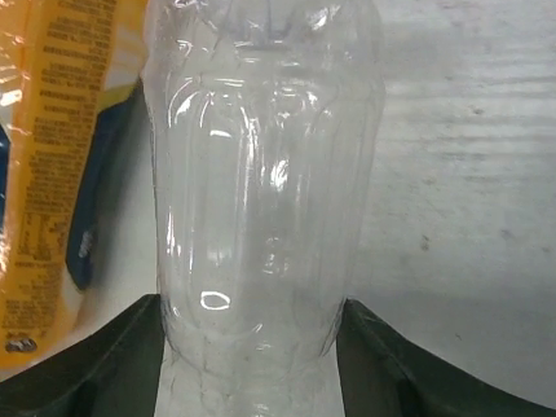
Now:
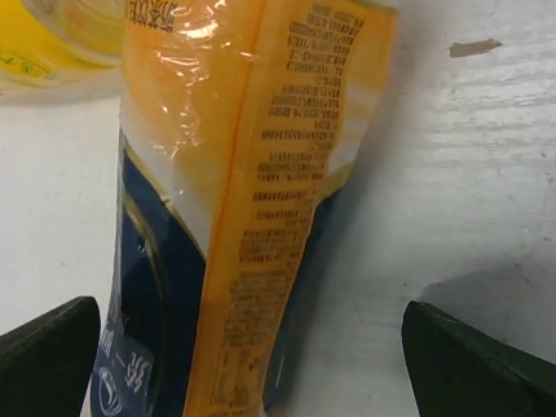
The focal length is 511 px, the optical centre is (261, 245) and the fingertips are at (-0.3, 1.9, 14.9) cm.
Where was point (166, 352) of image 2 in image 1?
out of view
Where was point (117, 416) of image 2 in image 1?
out of view
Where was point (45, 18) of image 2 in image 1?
out of view
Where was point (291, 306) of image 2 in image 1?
[85, 190]
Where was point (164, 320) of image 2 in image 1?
out of view
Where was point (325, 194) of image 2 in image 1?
[106, 105]
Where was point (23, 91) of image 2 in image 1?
out of view
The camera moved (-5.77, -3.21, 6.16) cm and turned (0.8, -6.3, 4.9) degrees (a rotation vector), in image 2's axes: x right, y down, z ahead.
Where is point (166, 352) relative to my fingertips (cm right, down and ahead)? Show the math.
Match in image 1: out of view, so can't triangulate
Estimated depth: about 14.0 cm
Right of the camera = (x - centre x) * depth / focal length = (166 - 261) * 14.0 / 511 = -2.6 cm
Down from the camera = (y - centre y) * depth / focal length = (352 - 245) * 14.0 / 511 = 2.9 cm
From the fingertips = (right, down, depth) - fingertips = (-2.6, 2.9, 14.0) - (-0.3, 1.9, 14.9) = (-2.3, 1.0, -0.9) cm
Between the fingers? maybe
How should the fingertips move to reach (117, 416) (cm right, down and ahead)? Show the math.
Match in image 1: out of view, so can't triangulate
Estimated depth: about 15.8 cm
Right of the camera = (x - centre x) * depth / focal length = (117 - 261) * 15.8 / 511 = -4.5 cm
Down from the camera = (y - centre y) * depth / focal length = (416 - 245) * 15.8 / 511 = 5.3 cm
From the fingertips = (right, down, depth) - fingertips = (-4.5, 5.3, 15.8) - (-0.3, 1.9, 14.9) = (-4.2, 3.4, 0.9) cm
Between the fingers? no
